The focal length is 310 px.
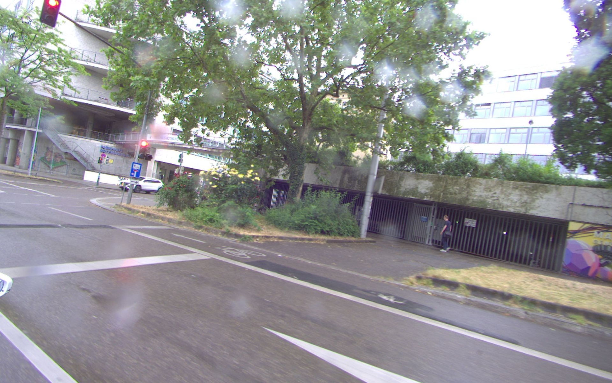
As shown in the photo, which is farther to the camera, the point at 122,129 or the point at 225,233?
the point at 122,129

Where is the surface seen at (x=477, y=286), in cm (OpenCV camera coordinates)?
(360, 175, 665)

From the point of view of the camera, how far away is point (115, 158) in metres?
38.4

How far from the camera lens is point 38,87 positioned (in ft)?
96.8

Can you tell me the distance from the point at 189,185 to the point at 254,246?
19.4 feet

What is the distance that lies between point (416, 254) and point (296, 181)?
6817 mm

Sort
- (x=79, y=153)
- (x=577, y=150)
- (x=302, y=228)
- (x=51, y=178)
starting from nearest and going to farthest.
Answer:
1. (x=577, y=150)
2. (x=302, y=228)
3. (x=51, y=178)
4. (x=79, y=153)

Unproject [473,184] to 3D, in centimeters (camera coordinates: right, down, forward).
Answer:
(901, -81, 1702)

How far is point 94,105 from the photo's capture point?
3656 centimetres

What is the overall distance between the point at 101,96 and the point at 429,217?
135 ft

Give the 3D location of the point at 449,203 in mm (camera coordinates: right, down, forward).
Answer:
(7934, 170, 17537)

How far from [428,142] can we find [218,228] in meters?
7.84

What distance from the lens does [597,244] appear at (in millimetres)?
13554

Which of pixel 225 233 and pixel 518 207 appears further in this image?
pixel 518 207

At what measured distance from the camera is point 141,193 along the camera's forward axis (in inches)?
1193

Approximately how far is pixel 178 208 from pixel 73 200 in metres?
6.04

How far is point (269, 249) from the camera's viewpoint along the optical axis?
925 cm

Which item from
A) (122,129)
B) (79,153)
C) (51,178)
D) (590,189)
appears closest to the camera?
(590,189)

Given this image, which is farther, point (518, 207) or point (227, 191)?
point (518, 207)

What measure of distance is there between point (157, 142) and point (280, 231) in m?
25.1

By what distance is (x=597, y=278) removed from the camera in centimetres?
1345

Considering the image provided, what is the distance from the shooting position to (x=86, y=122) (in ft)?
155

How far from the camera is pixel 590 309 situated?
5.78 m
